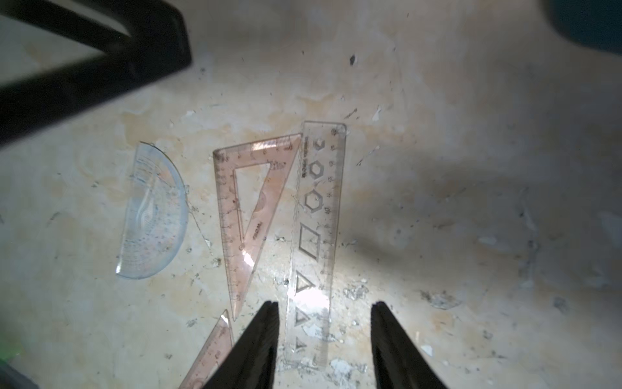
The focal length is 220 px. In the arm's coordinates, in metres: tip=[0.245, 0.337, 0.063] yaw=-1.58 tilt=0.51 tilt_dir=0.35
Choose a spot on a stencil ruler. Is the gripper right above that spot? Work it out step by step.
Stencil ruler: at (322, 151)
Going straight down, the gripper lands at: (336, 268)
Offset right in the picture ≈ -0.011 m
Offset up in the picture ≈ 0.076 m
Picture right, in the arm's axes = (cos(yaw), sin(yaw)) = (cos(-1.58), sin(-1.58)) = (-0.009, -1.000)
Picture up, in the arm's axes = (-sin(yaw), cos(yaw)) = (1.000, -0.009)
Move = offset right × picture right + offset up × picture up = -0.011 × (-0.009, -1.000) + 0.076 × (1.000, -0.009) = (0.076, 0.010) m
Goal = tip + move = (0.245, 0.337) + (0.076, 0.010) = (0.321, 0.347) m
Length of the move = √(0.076² + 0.010²) = 0.077 m
Lined up (within 0.02 m)? 0.077 ≥ 0.02, so no
